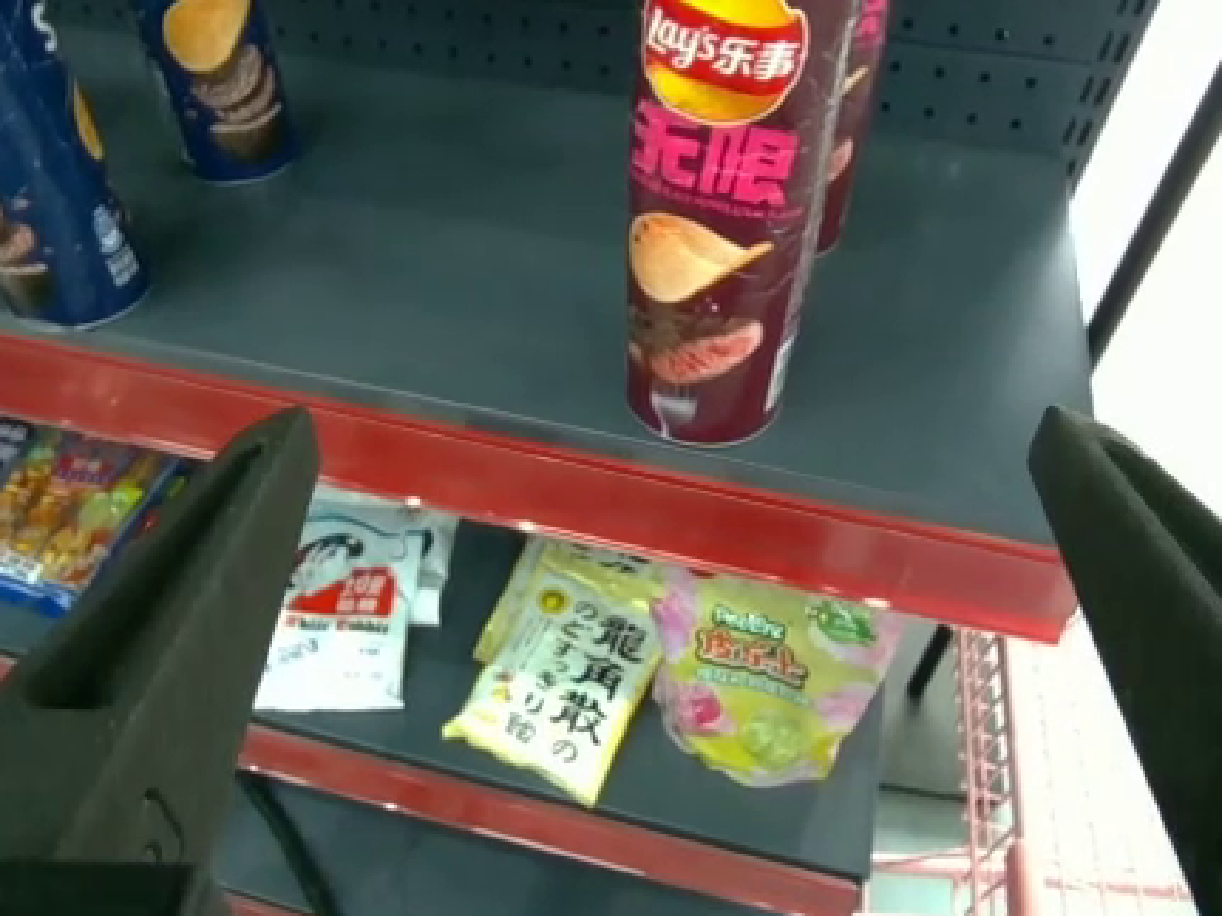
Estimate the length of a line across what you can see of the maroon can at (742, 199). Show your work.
Physical span ~ 6.1 cm
Edge pixels: (630, 191), (820, 205)
Apparent span = sqrt((820 - 630)**2 + (205 - 191)**2) = 191 px
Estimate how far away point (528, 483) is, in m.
0.389
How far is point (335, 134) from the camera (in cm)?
55.6
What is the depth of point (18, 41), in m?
0.349
